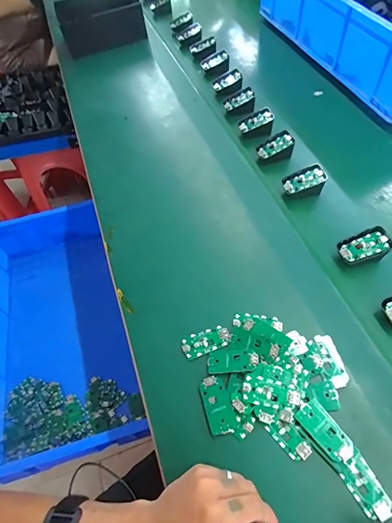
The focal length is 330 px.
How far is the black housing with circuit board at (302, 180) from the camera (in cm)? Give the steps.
Edge pixels: (283, 191), (326, 175)
True size ≈ 8.1 cm
Size in the image = √((326 − 283)² + (191 − 175)²) = 46 px
Depth = focal length × true size / size in the image = 330 × 8.1 / 46 = 58.1 cm
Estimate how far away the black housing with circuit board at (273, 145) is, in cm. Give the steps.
Edge pixels: (256, 152), (295, 142)
True size ≈ 7.6 cm
Size in the image = √((295 − 256)² + (152 − 142)²) = 40 px
Depth = focal length × true size / size in the image = 330 × 7.6 / 40 = 62.7 cm
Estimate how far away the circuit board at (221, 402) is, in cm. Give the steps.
Edge pixels: (211, 375), (227, 434)
True size ≈ 7.2 cm
Size in the image = √((227 − 211)² + (434 − 375)²) = 61 px
Depth = focal length × true size / size in the image = 330 × 7.2 / 61 = 39.0 cm
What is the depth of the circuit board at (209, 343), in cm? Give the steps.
Edge pixels: (181, 350), (229, 331)
True size ≈ 6.8 cm
Size in the image = √((229 − 181)² + (350 − 331)²) = 52 px
Depth = focal length × true size / size in the image = 330 × 6.8 / 52 = 43.2 cm
